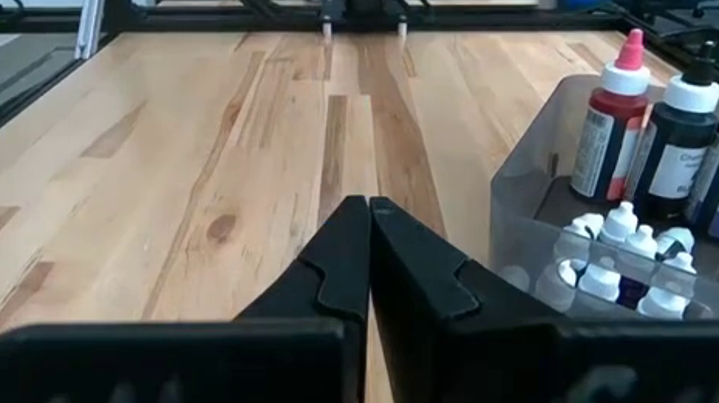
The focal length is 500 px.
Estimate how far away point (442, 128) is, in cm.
46.9
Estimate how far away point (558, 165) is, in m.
0.386
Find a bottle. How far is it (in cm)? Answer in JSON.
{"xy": [619, 102], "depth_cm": 32.3}
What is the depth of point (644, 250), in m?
0.257
